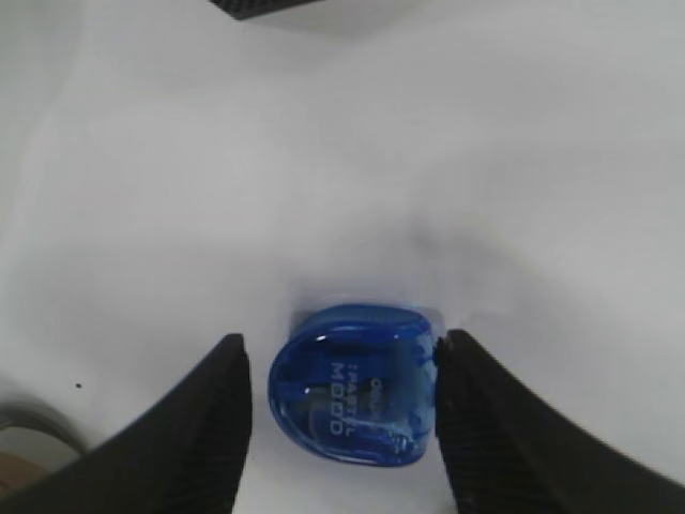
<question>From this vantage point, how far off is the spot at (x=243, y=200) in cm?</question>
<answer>14.2 centimetres</answer>
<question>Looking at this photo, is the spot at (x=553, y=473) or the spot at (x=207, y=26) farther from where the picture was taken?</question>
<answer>the spot at (x=207, y=26)</answer>
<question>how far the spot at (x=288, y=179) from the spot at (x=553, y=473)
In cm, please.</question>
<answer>9.4 centimetres</answer>
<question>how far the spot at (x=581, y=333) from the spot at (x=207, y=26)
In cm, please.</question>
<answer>12.3 centimetres</answer>
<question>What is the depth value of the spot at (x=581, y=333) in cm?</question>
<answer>13.3 centimetres</answer>
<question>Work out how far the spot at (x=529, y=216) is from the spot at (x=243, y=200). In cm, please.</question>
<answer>7.4 centimetres</answer>
